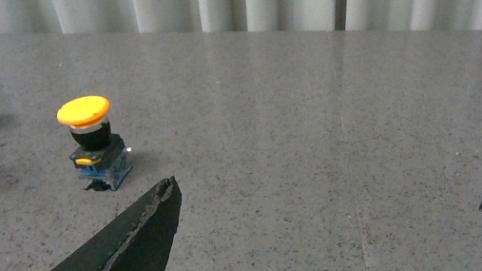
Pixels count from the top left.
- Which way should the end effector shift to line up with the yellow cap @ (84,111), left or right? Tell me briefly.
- Measured against the claw, the yellow cap @ (84,111) lies left.
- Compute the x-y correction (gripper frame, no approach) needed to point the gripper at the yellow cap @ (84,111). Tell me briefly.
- The gripper should go 0.176 metres left and 0.090 metres down.
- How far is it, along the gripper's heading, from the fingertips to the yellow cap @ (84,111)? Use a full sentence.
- Ignoring sideways offset, the yellow cap @ (84,111) is ahead of the fingertips along the approach axis by 0.184 metres.
